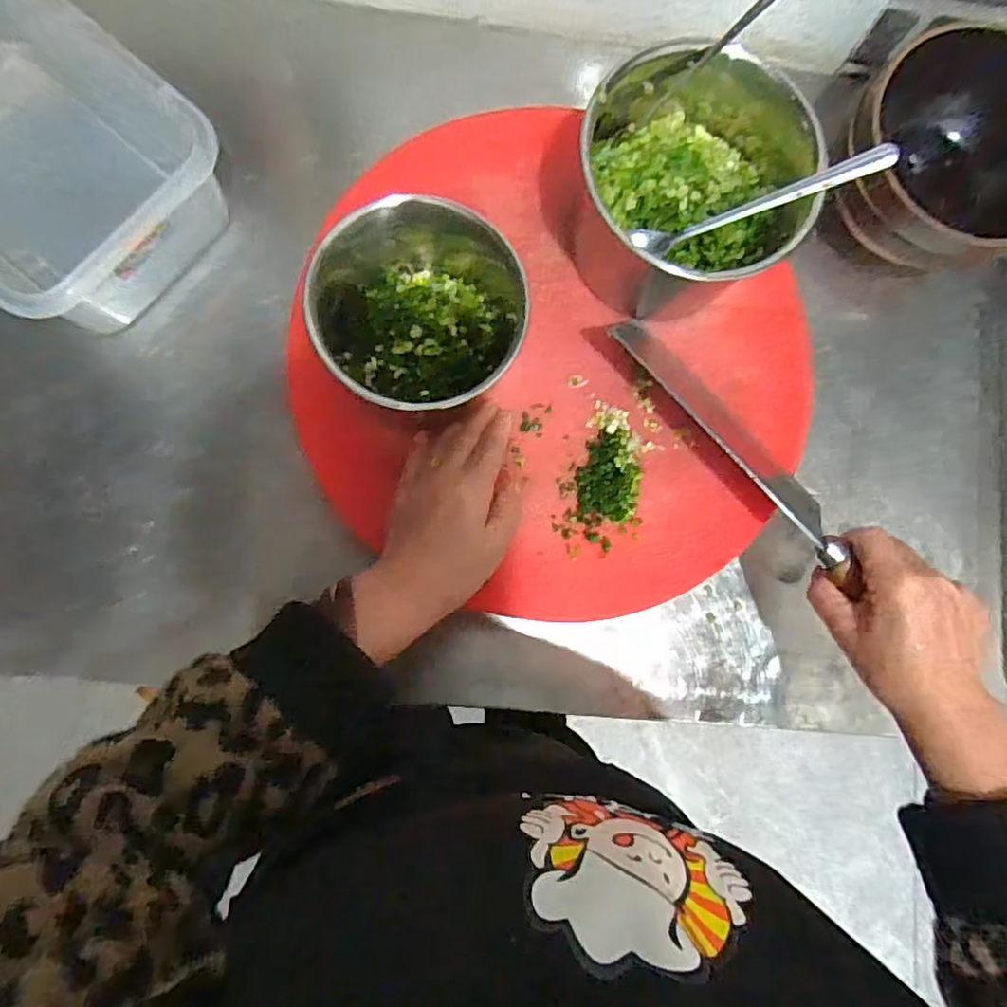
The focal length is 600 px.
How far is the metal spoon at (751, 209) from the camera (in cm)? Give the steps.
Edge pixels: (635, 248), (900, 155)
Actual size across the view ≈ 18.8 cm
Apparent size = √((900 - 635)² + (248 - 155)²) = 281 px
Distance from the camera = focal length × actual size / apparent size = 600 × 18.8 / 281 = 40.1 cm
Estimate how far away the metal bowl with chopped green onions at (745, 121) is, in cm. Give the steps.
Edge pixels: (683, 37), (683, 318)
Actual size across the view ≈ 20.6 cm
Apparent size = 318 - 37 = 281 px
Distance from the camera = focal length × actual size / apparent size = 600 × 20.6 / 281 = 44.0 cm
